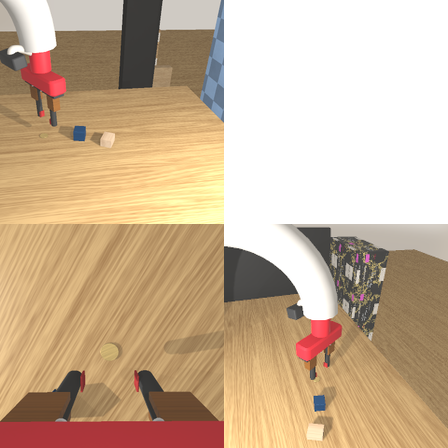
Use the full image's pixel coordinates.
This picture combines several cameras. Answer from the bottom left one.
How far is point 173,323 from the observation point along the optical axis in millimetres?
176

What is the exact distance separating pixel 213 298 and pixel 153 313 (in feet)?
0.187

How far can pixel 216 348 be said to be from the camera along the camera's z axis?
179 millimetres

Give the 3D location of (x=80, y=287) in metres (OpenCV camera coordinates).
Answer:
(-0.030, -0.046, 0.171)

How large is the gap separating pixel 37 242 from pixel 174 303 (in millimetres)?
140

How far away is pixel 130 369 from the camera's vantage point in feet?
0.603

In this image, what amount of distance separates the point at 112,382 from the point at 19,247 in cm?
15.7

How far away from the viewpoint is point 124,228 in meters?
0.163

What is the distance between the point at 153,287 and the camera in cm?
17.1

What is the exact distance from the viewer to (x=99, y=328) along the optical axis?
0.583ft

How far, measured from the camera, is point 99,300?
0.173m

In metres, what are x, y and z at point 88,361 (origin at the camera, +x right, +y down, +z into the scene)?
(-0.024, 0.026, 0.183)

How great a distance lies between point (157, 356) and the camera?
0.181m

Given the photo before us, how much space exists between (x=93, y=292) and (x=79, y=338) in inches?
1.83

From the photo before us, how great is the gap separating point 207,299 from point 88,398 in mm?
154

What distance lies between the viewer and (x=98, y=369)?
0.184 m

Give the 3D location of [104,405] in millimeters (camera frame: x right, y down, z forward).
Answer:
(-7, 74, 191)
